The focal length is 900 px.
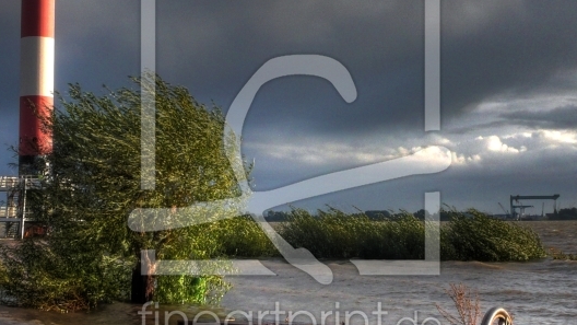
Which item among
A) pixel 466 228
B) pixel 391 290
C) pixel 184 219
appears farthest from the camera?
pixel 466 228

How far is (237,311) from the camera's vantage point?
67.4 ft

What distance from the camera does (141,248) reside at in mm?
19508

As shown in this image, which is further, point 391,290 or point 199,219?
point 391,290

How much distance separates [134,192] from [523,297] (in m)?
12.1

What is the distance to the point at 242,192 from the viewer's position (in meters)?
19.9

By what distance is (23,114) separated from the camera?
36.6 m

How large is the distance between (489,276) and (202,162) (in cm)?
1688

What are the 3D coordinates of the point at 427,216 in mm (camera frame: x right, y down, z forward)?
(5387, 2074, 34967)

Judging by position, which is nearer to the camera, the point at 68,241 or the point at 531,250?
the point at 68,241

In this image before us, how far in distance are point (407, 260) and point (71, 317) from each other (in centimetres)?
2204

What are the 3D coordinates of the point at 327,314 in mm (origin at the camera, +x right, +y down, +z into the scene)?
(821, 3216, 19147)

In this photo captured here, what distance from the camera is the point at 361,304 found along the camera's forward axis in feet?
74.2

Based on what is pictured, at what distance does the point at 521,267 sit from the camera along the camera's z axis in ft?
124

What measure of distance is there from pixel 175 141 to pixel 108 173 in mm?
1531

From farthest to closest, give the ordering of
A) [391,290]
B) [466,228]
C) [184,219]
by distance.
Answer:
[466,228], [391,290], [184,219]

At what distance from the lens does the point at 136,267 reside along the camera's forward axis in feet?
64.8

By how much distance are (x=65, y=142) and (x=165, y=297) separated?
4023mm

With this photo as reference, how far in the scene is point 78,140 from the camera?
63.6ft

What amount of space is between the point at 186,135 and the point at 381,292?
9.51m

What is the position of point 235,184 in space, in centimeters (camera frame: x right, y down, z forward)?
(-115, 48, 1972)

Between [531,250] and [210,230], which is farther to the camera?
[531,250]

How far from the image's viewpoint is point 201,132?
19079 millimetres
